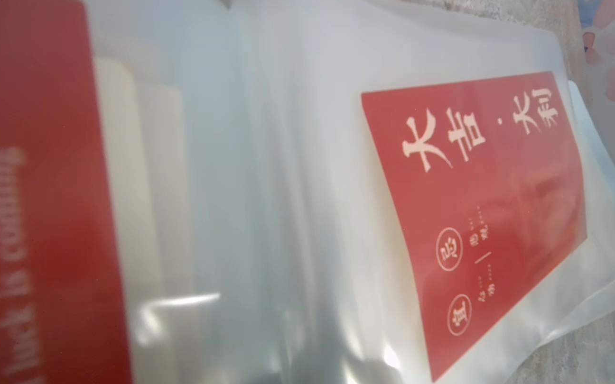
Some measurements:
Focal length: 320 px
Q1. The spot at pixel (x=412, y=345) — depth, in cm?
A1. ~9.7 cm

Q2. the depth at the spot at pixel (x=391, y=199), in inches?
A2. ~4.0 in

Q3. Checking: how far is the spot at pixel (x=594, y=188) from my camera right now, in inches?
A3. ~7.6 in

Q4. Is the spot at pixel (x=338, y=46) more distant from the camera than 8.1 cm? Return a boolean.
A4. true

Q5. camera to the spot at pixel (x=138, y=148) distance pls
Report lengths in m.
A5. ~0.073 m

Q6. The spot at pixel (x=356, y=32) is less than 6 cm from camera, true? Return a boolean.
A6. false

